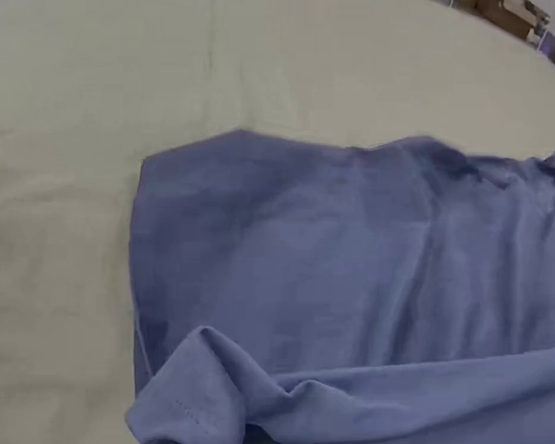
Query: Checking: how far is the surface at x=207, y=96 from the surface at x=338, y=175, in centimetres?
Result: A string stretched from the surface at x=207, y=96 to the surface at x=338, y=175 would measure 14.1 centimetres.
Query: Judging by depth only, is the surface at x=207, y=96 nearer to the viewer than the surface at x=121, y=368?
Result: No.
Query: Is the distance from the camera to the surface at x=309, y=13 smaller than the distance from the camera to the surface at x=157, y=199?
Result: No.
Query: Is the surface at x=466, y=345 less than 40 centimetres out from the lens?
Result: Yes.
Query: Find the distance between the surface at x=186, y=5 and the camera. Answer in centimetres.
Result: The estimated depth of the surface at x=186, y=5 from the camera is 47.1 centimetres.
Query: Say the depth of the surface at x=338, y=175. Answer in centimetres.
Result: From where the picture was taken, the surface at x=338, y=175 is about 23.6 centimetres away.
